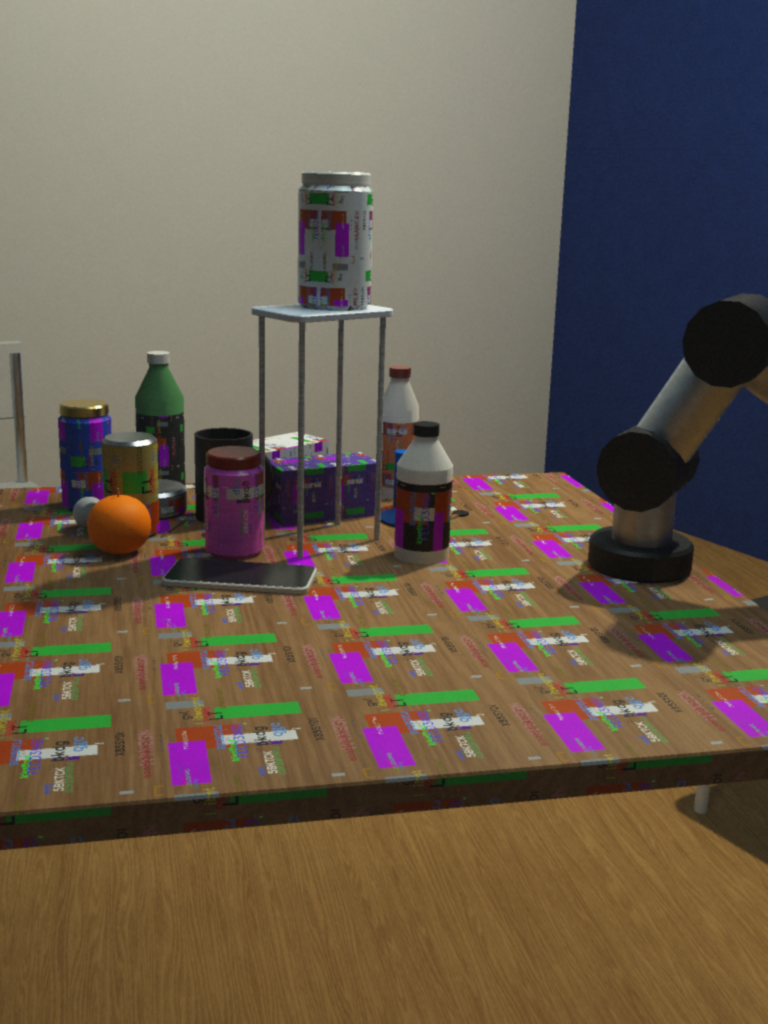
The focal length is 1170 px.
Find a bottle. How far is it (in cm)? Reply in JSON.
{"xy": [423, 499], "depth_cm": 134.5}
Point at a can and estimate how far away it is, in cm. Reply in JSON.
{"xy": [132, 470], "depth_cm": 139.5}
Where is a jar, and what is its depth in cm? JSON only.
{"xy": [82, 448], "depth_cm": 149.6}
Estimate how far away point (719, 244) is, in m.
4.232
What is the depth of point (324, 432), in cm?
451.0
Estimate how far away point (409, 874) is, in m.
2.284
